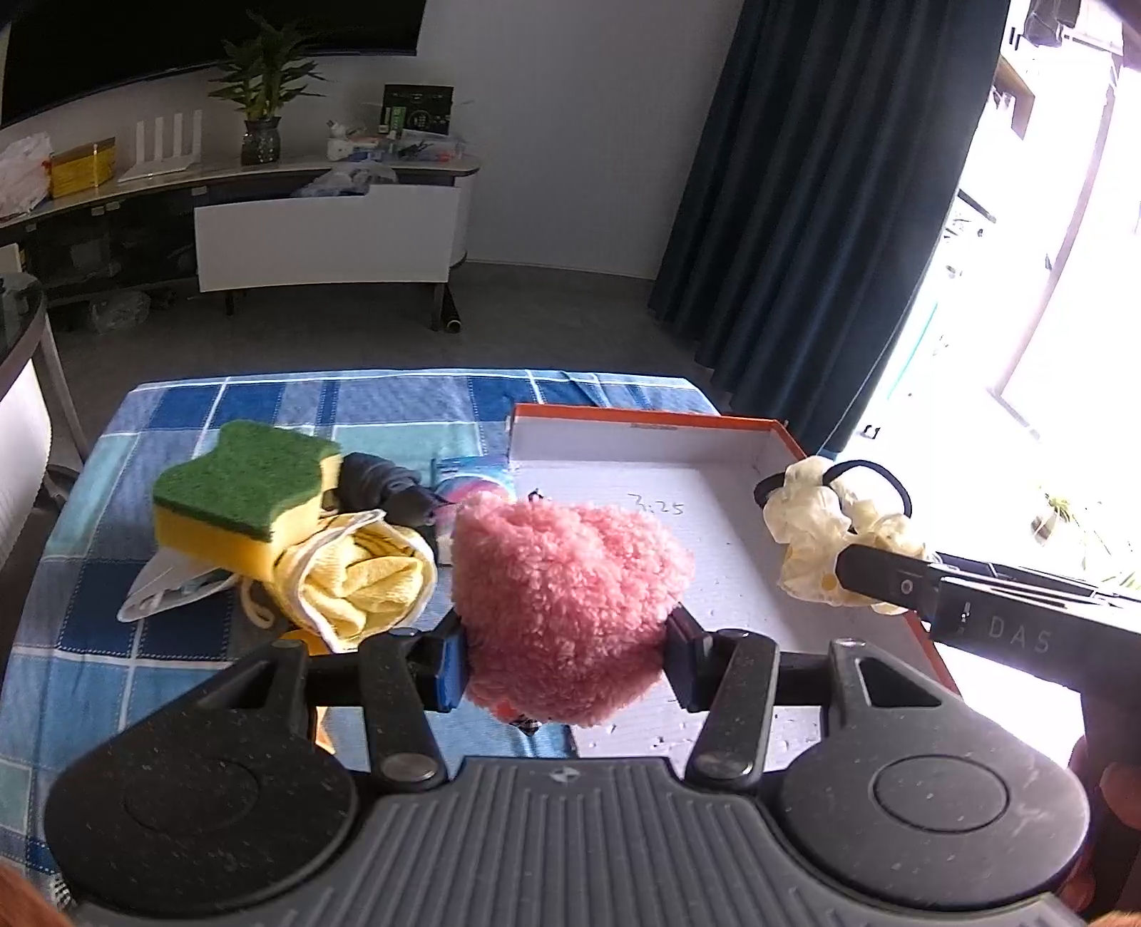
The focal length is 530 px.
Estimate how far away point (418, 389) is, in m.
0.436
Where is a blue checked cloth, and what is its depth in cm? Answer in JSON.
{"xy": [179, 414], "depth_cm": 35.0}
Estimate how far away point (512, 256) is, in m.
1.561
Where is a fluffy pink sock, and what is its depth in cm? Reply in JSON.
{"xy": [571, 578], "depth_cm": 11.4}
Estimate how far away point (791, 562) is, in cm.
19.4
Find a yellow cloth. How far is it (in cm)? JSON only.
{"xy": [364, 578], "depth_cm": 24.0}
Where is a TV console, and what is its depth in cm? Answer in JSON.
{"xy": [321, 229], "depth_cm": 93.6}
